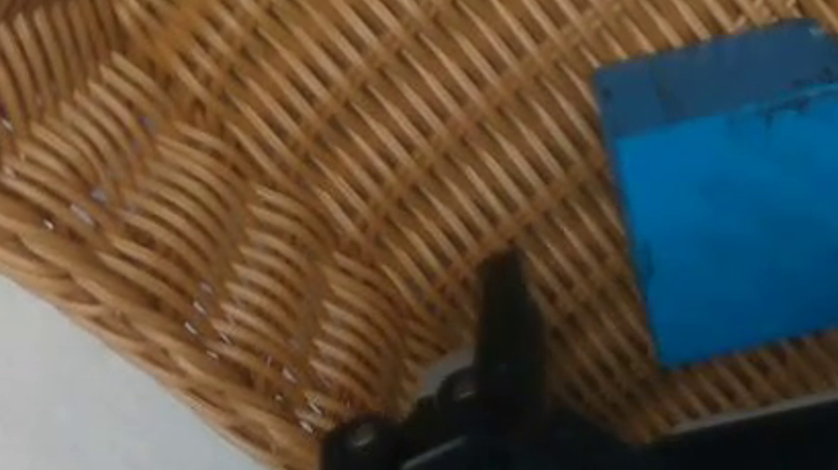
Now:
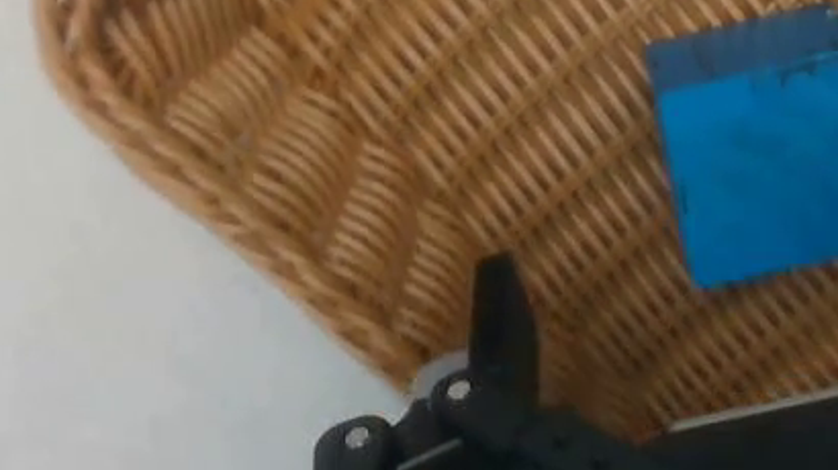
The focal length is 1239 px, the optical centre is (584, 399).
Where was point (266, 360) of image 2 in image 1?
[153, 435]
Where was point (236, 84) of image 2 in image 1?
[92, 126]
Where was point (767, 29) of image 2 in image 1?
[738, 50]
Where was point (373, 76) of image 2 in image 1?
[265, 108]
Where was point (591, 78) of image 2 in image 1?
[529, 107]
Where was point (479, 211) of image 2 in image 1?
[399, 264]
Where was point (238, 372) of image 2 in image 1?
[119, 449]
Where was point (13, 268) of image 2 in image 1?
out of view
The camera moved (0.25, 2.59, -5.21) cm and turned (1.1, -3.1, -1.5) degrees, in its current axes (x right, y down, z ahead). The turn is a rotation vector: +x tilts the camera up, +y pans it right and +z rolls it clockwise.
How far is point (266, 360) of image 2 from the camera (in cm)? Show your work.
In image 1: (153, 435)
Lens distortion: small
Without the rotation = (153, 435) rotated by (-1.1, 3.1, 1.5) degrees = (225, 448)
Disparity in y = 448 - 360 = 88 px
Pixels from centre = 448 - 399 = 49 px
Depth = (focal length * move down - pixels from centre * move ahead) / disparity = (1239 * 2.59 - 49 * (-5.21)) / 88 = (3209.01 - (-255.29)) / 88 = 3464.3 / 88 = 39.4 cm
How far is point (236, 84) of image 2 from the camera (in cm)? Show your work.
In image 1: (92, 126)
Lens distortion: small
Without the rotation = (92, 126) rotated by (-1.1, 3.1, 1.5) degrees = (177, 144)
Disparity in y = 144 - 84 = 60 px
Pixels from centre = 144 - 399 = -255 px
Depth = (focal length * move down - pixels from centre * move ahead) / disparity = (1239 * 2.59 - (-255) * (-5.21)) / 60 = (3209.01 - 1328.55) / 60 = 1880.46 / 60 = 31.3 cm
